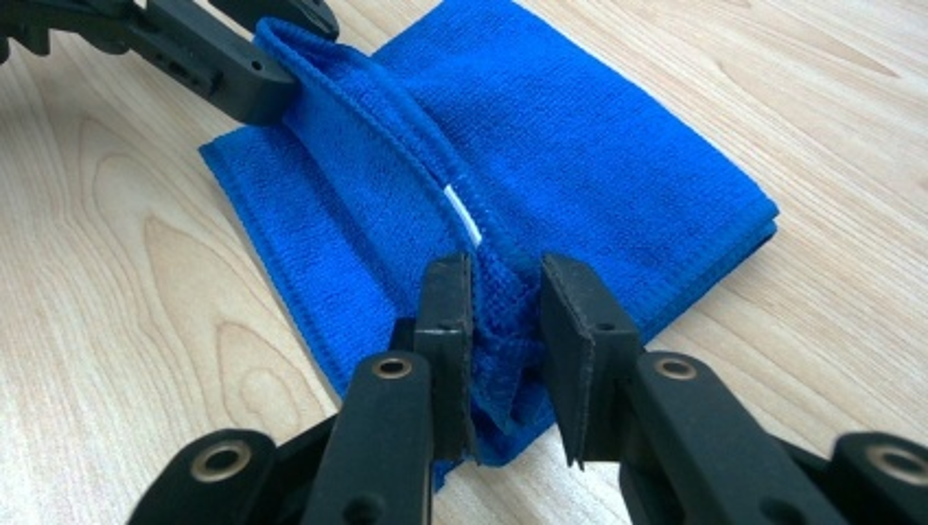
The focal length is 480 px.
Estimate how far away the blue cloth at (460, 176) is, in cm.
16.4
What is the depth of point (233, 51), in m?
0.116
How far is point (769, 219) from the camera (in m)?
0.140
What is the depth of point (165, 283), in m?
0.159
